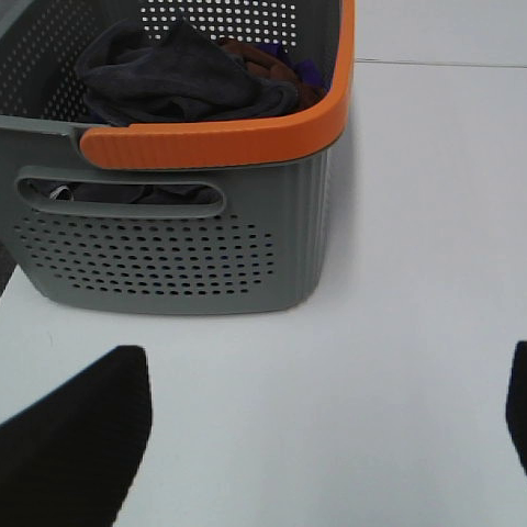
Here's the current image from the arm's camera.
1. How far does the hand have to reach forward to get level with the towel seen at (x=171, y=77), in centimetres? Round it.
37 cm
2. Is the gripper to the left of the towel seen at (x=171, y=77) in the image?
no
